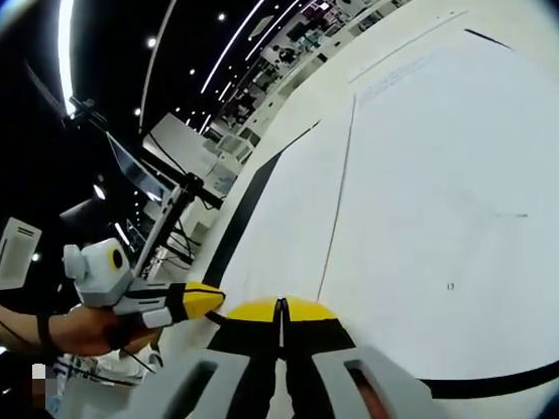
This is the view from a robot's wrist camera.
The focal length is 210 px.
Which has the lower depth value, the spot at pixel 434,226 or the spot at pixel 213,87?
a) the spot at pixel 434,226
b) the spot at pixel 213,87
a
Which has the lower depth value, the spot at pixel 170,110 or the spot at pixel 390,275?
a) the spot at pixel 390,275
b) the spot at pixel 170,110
a
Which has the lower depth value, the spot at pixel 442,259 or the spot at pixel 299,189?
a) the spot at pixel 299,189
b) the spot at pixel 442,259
b
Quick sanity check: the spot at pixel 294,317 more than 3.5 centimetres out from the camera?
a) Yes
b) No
a
